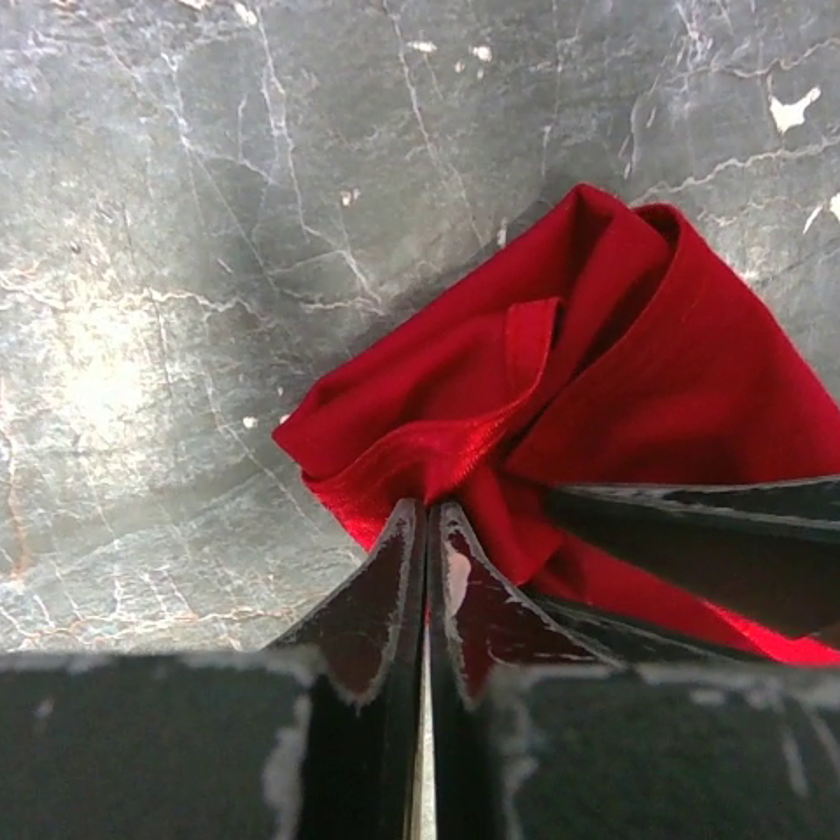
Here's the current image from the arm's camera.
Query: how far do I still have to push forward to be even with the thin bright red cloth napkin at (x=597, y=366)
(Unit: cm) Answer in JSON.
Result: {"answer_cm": 2.2}
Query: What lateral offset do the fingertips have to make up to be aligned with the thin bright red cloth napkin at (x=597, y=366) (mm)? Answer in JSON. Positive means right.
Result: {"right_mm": 34}
